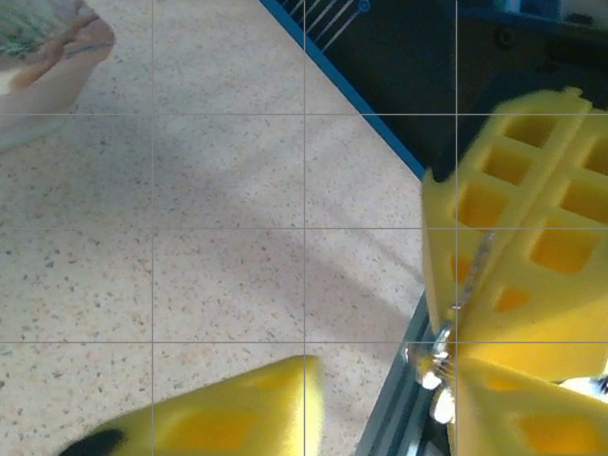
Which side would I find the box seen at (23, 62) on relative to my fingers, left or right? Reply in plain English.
I'd say left.
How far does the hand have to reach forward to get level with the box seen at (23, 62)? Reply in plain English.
About 7.1 inches, forward only.
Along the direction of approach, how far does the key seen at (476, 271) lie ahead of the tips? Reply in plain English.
0.5 inches ahead.
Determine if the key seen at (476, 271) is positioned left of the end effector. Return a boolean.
false
